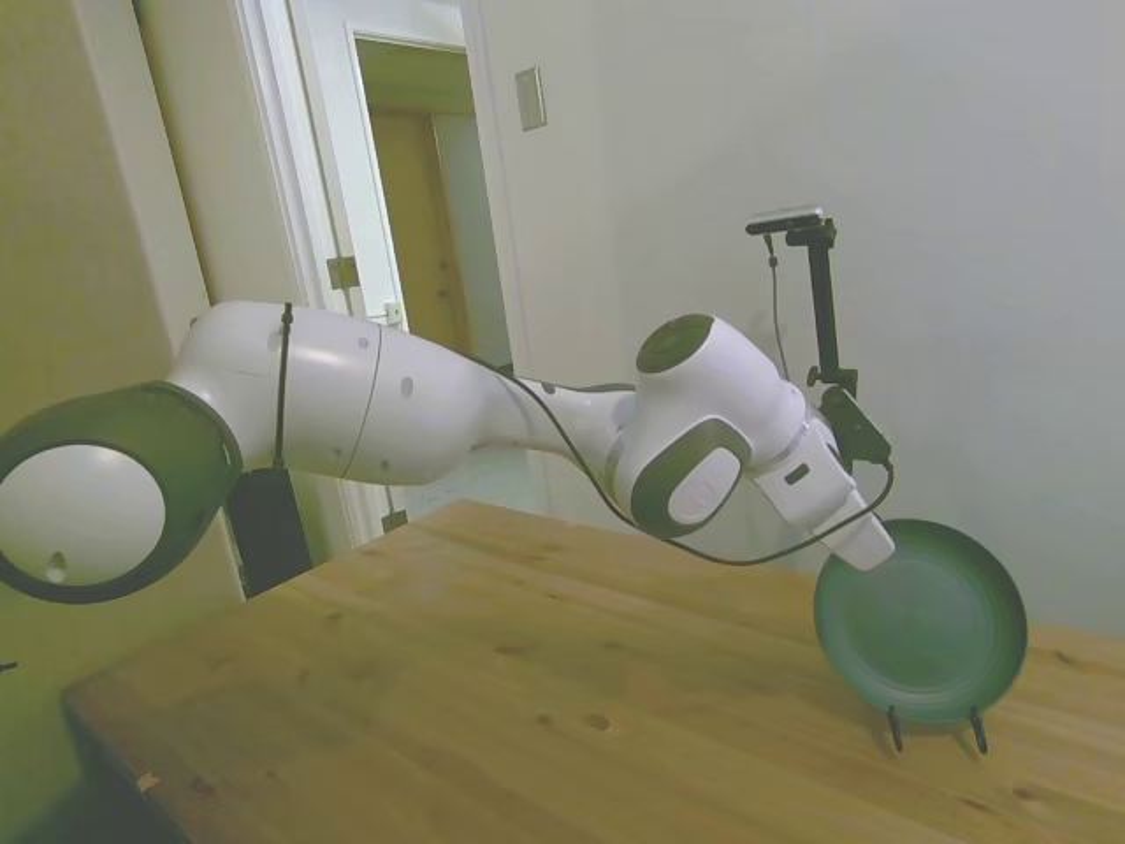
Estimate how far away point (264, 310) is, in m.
0.412
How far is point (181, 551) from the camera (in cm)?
34.9
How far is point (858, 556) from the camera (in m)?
0.572
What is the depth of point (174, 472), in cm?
34.1
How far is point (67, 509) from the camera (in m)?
0.312
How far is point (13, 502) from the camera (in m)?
0.307
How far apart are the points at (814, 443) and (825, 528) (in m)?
0.069
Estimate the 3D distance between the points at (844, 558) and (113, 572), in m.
0.512
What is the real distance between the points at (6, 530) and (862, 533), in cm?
55.4
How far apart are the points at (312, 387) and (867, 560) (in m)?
0.456
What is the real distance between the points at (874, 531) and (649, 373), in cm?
22.6
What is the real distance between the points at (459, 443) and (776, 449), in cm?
27.0
